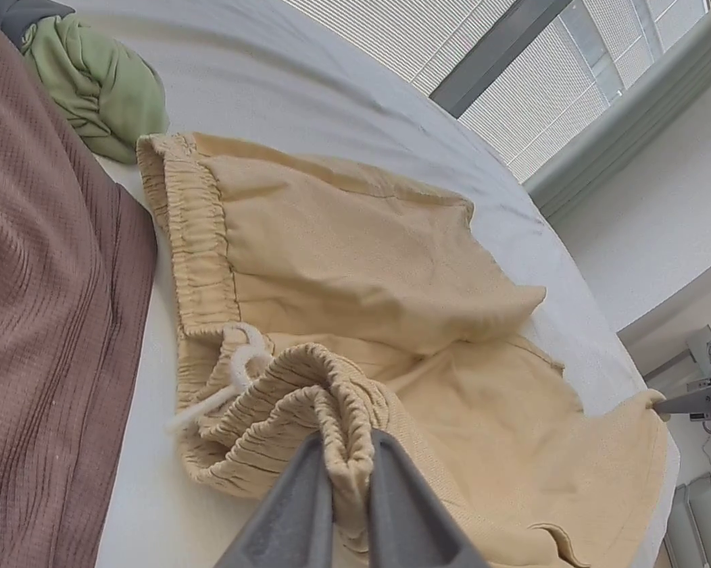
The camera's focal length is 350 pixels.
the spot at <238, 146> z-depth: 0.23m
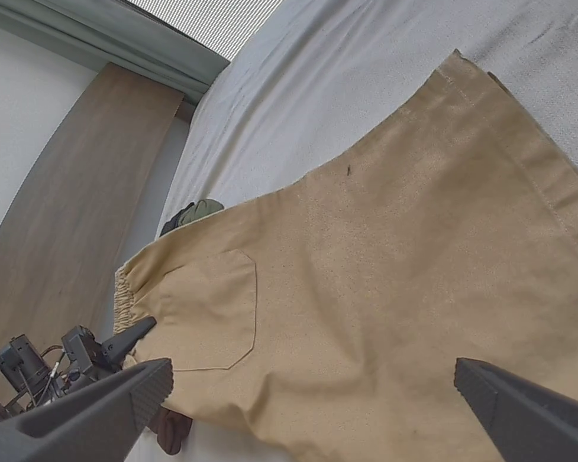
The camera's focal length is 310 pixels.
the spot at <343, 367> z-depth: 0.20m
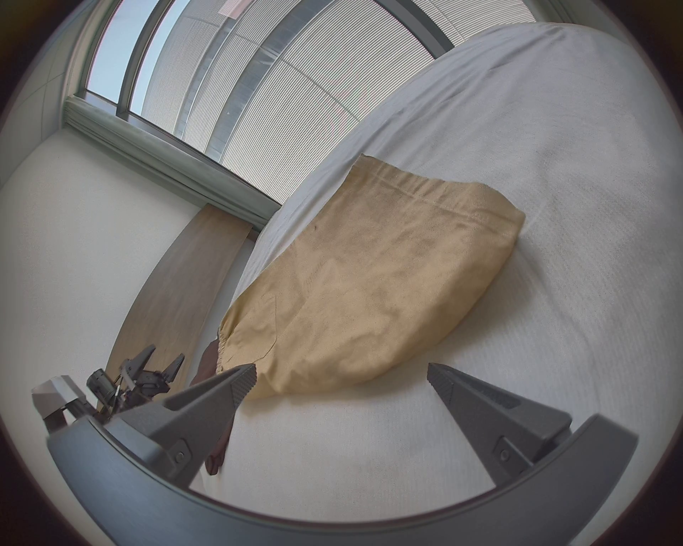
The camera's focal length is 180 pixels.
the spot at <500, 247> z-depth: 0.07m
